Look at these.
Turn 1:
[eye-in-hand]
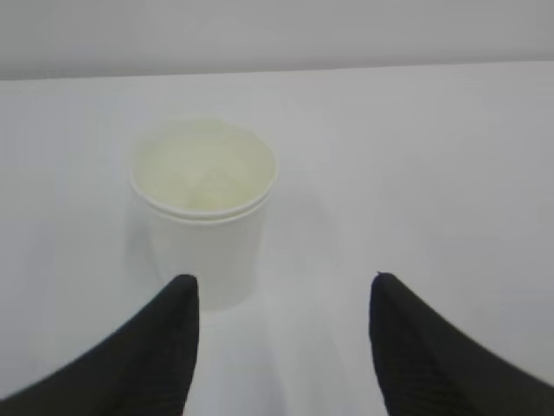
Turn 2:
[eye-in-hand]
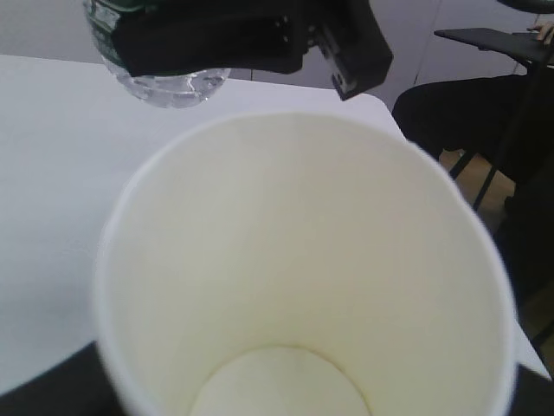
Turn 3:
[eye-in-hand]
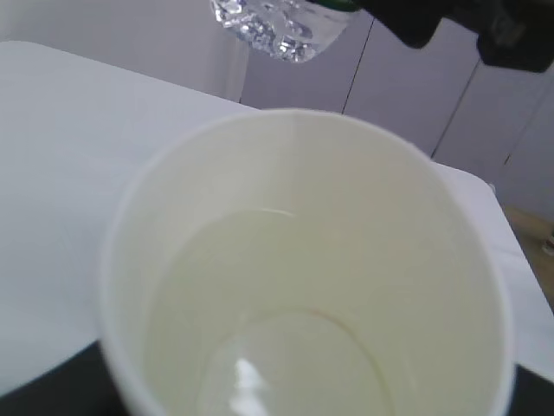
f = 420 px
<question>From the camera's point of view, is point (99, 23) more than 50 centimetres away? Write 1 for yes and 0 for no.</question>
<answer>1</answer>
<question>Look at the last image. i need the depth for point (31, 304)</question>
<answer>approximately 21 centimetres</answer>
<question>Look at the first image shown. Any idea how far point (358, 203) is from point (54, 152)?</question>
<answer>approximately 23 centimetres</answer>
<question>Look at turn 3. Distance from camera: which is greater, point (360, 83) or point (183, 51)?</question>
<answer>point (360, 83)</answer>
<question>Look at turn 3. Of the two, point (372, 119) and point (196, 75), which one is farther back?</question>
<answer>point (372, 119)</answer>
